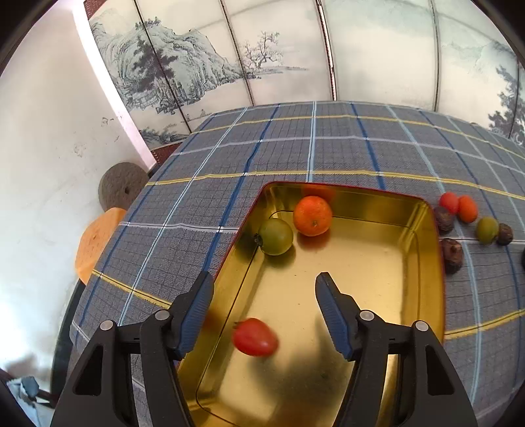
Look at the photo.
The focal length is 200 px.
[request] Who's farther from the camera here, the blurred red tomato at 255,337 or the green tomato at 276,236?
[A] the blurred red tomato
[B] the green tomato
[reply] B
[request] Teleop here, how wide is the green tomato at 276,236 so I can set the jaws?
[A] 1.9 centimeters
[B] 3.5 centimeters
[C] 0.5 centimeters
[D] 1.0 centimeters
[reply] B
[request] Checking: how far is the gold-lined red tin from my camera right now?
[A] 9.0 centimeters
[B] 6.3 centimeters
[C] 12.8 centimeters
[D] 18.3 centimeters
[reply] C
